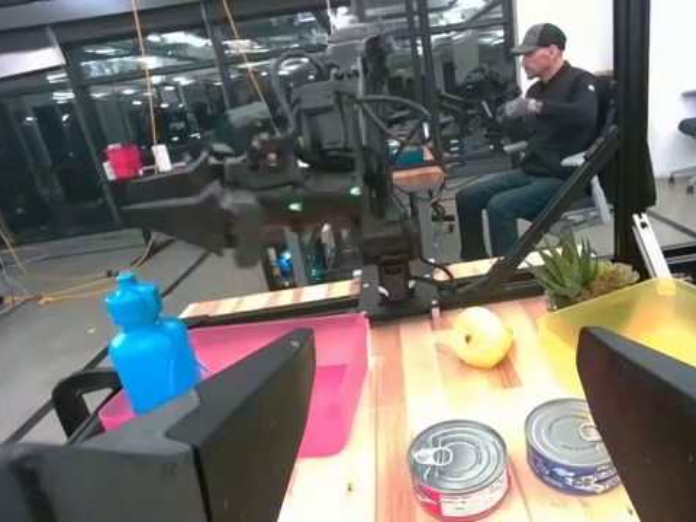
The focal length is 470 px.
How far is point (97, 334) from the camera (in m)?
2.851
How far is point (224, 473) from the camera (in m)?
0.064
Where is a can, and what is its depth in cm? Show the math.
Location: (458, 456)
Edge pixels: (409, 471), (506, 471)
Size in the image = 506 - 409 = 97 px
Physical size: about 7.9 cm
Depth = focal length * physical size / size in the image = 470 * 7.9 / 97 = 38.3 cm
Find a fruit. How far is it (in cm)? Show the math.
Location: (482, 345)
Edge pixels: (457, 316), (500, 359)
Size in the image = sqrt((500 - 457)^2 + (359 - 316)^2) = 61 px
Physical size: about 7.2 cm
Depth = focal length * physical size / size in the image = 470 * 7.2 / 61 = 55.5 cm
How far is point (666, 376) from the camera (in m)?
0.078
